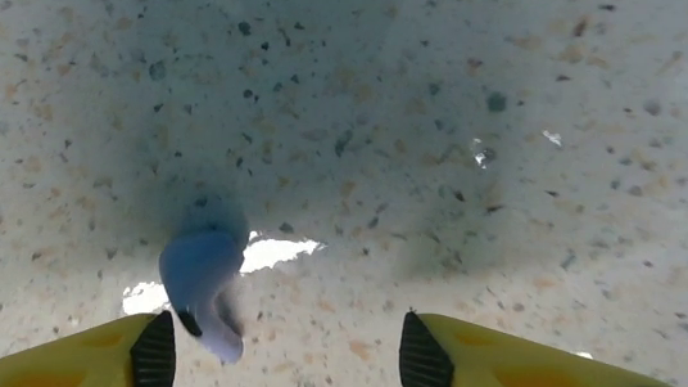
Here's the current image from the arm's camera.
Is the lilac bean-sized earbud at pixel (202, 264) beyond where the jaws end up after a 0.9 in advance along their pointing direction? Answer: No.
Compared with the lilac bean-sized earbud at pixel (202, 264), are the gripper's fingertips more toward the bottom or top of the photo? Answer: Bottom.
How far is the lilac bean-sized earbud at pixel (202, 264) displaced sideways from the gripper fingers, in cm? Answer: 1.6 cm left.
